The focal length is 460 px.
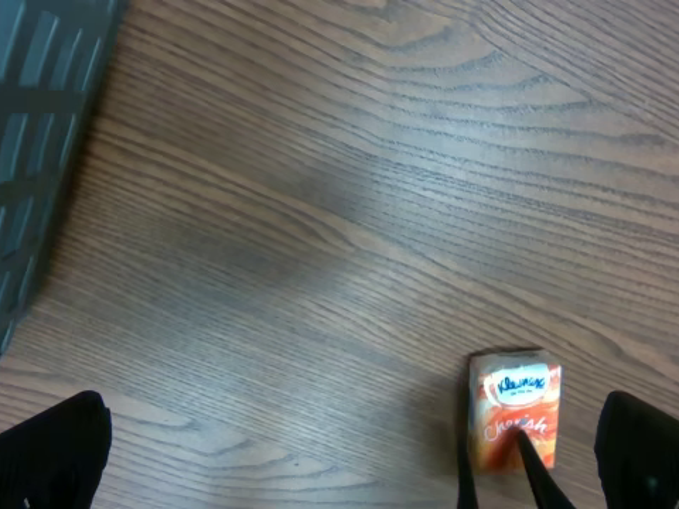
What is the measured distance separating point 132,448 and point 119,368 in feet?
0.196

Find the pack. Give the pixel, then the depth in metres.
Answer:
(512, 403), 0.280 metres

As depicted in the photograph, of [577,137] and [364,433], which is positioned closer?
[577,137]

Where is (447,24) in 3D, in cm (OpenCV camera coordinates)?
(5.9, -12.6, 25.0)

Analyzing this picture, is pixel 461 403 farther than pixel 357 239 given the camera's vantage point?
Yes

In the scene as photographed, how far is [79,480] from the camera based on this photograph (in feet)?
0.281

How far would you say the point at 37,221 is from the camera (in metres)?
0.221

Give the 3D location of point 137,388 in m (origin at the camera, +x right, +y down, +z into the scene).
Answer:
(-0.129, 0.086, 0.295)

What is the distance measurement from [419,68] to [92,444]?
236mm

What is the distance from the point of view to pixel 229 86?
0.253m

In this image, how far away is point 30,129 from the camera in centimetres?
17.5

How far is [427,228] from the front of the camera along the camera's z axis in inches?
10.91

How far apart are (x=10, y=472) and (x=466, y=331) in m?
0.262

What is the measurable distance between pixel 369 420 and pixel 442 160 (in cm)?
17.6

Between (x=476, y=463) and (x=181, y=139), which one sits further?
(x=476, y=463)

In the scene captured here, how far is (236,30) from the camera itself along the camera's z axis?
0.807 ft

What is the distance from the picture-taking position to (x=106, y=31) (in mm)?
212

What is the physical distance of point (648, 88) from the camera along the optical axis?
263mm
